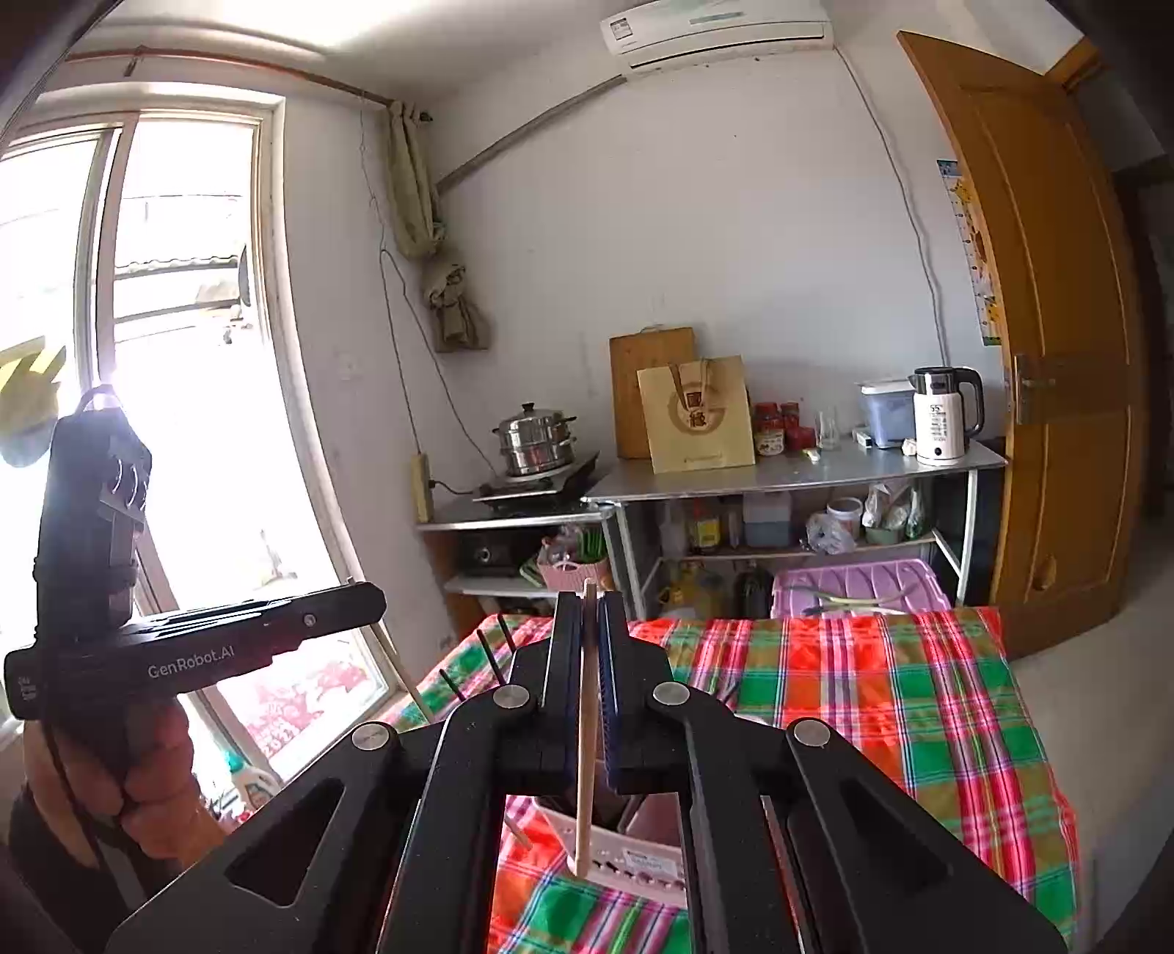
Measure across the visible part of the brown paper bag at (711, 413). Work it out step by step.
Real span: about 30.7 cm
Edges: (646, 424), (749, 408)
Apparent span = sqrt((749 - 646)^2 + (424 - 408)^2) = 104 px
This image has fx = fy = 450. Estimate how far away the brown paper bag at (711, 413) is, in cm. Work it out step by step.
Distance from the camera = focal length * real span / apparent span = 450 * 30.7 / 104 = 132.8 cm
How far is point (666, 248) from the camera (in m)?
1.402
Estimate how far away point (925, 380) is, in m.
0.863
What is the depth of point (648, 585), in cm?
142.6
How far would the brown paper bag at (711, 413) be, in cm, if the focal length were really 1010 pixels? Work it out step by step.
Distance from the camera = focal length * real span / apparent span = 1010 * 30.7 / 104 = 298.1 cm
